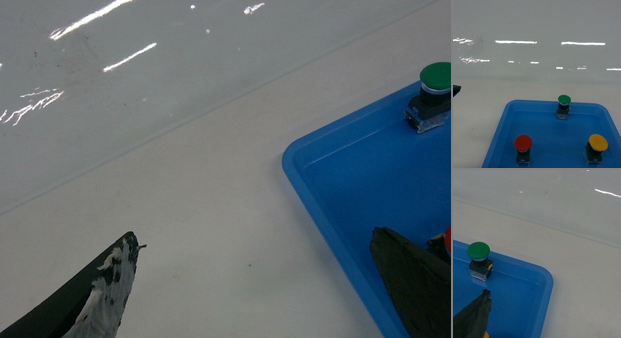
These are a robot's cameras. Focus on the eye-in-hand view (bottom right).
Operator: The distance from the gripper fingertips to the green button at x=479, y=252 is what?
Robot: 24.8 cm.
